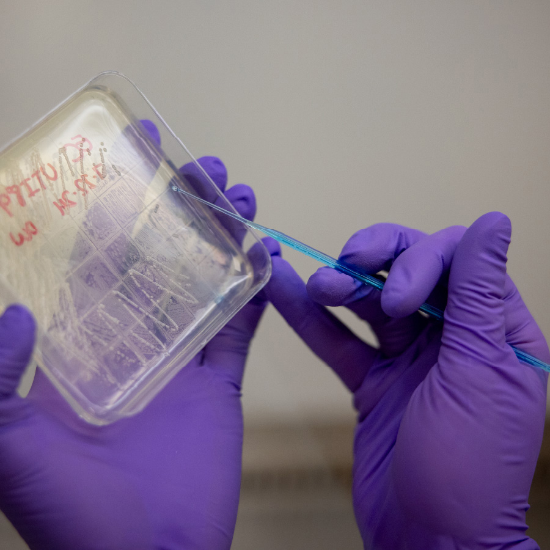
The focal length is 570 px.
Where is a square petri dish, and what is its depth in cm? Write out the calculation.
Location: (102, 249)
Endpoints: (32, 128), (178, 369)
Size in pixels = sqrt((178 - 32)^2 + (369 - 128)^2) = 282 px
Real size ≈ 10.2 cm
Distance = focal length * real size / size in pixels = 570 * 10.2 / 282 = 20.6 cm
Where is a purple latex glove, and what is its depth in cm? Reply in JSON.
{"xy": [120, 456], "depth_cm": 21.7}
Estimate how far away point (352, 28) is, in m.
0.28
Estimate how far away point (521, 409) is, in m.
0.21
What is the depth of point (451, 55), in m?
0.29
